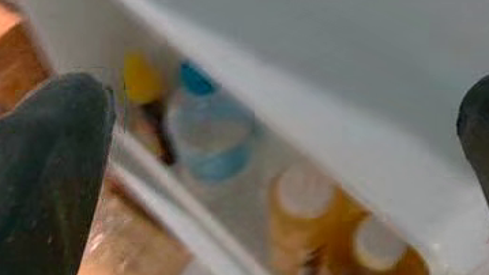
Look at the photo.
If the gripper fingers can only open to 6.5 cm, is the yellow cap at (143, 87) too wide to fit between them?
No
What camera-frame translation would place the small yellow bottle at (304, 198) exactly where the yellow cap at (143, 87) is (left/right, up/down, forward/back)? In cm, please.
13.2 cm to the left, 6.9 cm up, 12.1 cm forward
